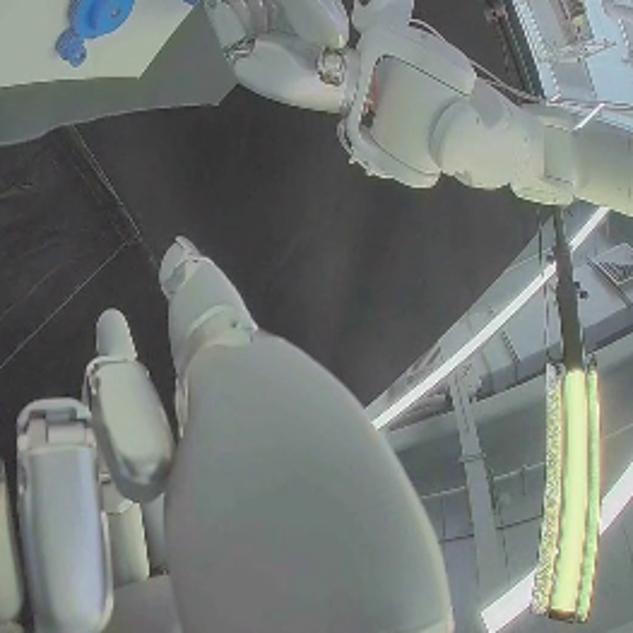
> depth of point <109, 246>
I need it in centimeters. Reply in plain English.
From the lens, point <109, 246> is about 80.2 cm away.
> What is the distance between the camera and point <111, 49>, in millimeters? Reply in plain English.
Point <111, 49> is at a depth of 244 mm.
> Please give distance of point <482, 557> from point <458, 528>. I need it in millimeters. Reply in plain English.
The distance from point <482, 557> to point <458, 528> is 702 mm.
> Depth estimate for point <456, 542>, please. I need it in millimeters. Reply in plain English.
Point <456, 542> appears at a camera distance of 2602 mm.
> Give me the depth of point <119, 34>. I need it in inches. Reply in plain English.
Point <119, 34> lies at roughly 9.2 in from the camera.
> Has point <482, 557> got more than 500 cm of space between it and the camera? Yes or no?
No.
